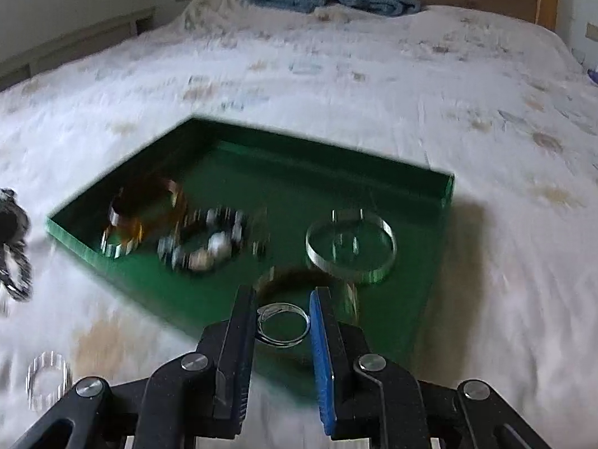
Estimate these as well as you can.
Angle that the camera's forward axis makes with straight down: 49 deg
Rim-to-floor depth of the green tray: 2.6 centimetres
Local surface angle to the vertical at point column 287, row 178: 87 deg
